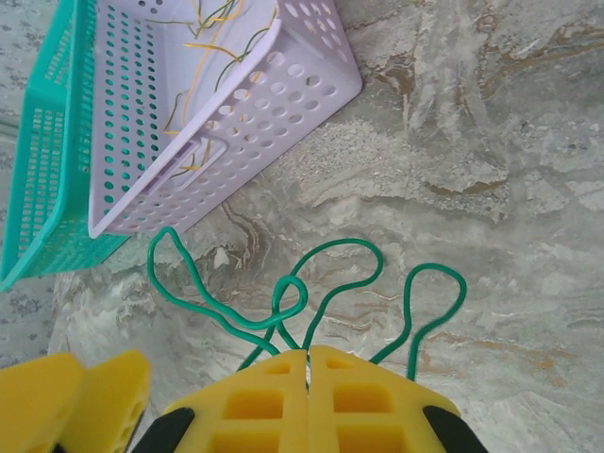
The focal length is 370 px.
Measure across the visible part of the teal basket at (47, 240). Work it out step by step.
Real size: about 29.0 cm
Opposite edges: (61, 270), (92, 23)
Size in pixels = sqrt((92 - 61)^2 + (270 - 23)^2) = 249 px
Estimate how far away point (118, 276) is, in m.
0.47
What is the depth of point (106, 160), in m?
0.35
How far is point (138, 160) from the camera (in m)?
0.37
